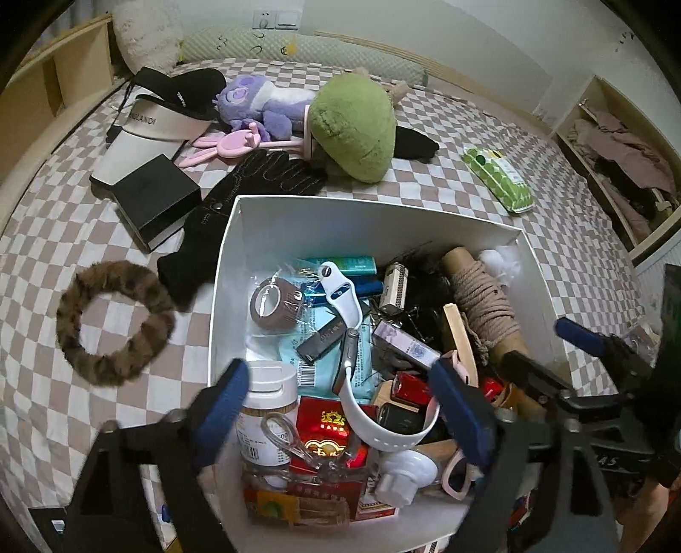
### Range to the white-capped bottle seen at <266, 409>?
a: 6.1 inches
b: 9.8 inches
a

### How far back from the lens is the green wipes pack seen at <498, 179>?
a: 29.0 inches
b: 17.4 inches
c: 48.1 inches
b

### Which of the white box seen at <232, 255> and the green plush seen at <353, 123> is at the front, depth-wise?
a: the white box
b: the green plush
a

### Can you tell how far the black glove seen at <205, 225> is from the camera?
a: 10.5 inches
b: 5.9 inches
a

